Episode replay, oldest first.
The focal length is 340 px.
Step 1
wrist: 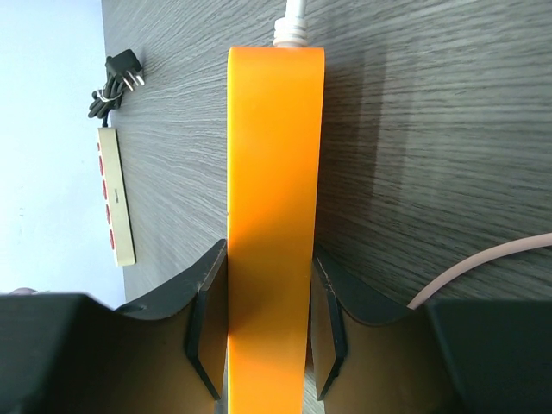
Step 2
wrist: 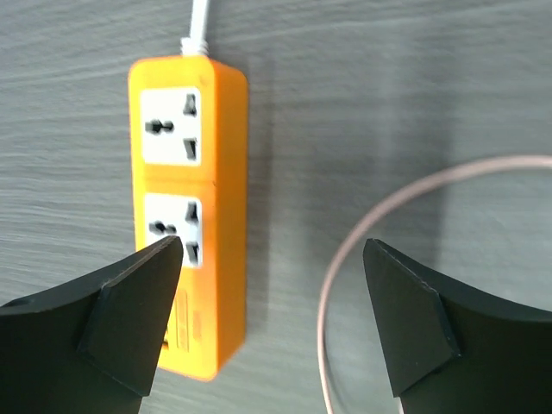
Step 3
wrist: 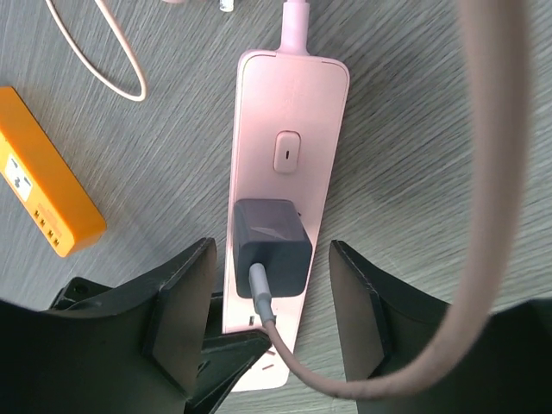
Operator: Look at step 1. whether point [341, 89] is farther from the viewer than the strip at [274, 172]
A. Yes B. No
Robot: A. Yes
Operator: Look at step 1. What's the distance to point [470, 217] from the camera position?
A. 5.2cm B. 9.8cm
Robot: B. 9.8cm
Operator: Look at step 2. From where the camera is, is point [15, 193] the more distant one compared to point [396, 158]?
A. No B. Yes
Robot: B. Yes
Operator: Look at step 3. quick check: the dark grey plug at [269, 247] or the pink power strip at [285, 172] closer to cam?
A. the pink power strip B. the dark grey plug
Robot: B. the dark grey plug
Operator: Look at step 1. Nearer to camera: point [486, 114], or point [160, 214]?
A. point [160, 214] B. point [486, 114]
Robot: B. point [486, 114]
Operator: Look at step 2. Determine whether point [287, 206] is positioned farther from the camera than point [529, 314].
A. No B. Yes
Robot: B. Yes
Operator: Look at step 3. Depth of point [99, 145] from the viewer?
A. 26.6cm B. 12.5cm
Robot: A. 26.6cm
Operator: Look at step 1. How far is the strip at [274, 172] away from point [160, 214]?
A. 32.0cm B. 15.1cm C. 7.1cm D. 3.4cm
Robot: A. 32.0cm
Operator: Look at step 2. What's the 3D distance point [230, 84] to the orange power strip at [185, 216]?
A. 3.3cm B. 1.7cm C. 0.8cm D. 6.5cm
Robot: D. 6.5cm
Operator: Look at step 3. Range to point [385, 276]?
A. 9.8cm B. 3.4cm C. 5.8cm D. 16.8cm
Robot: A. 9.8cm
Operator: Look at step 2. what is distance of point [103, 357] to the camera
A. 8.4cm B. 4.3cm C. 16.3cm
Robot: A. 8.4cm
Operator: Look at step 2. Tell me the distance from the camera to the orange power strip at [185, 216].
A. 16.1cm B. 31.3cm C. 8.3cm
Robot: A. 16.1cm
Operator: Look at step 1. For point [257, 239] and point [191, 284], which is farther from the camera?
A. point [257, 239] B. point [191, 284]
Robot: A. point [257, 239]
